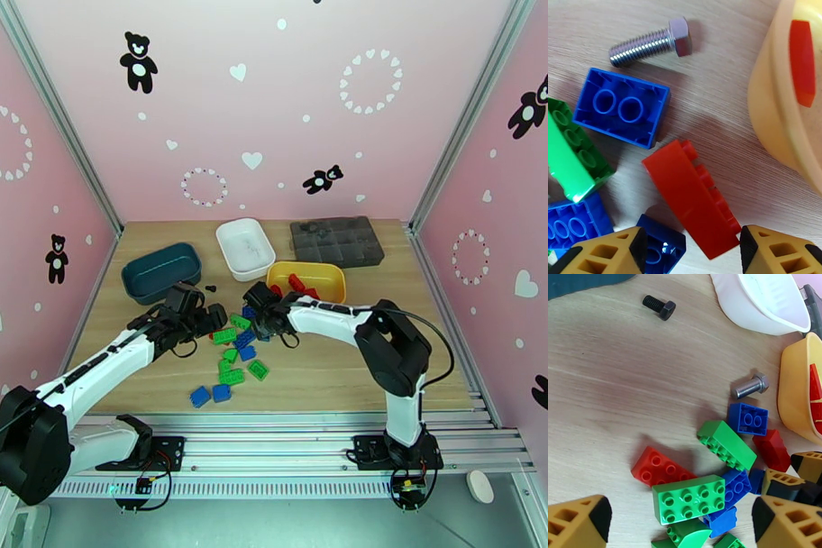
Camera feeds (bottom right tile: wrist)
Prompt: Determine whether the green brick @ [687, 497] is within 1.5 inches of the end-effector fingertips.
Response: No

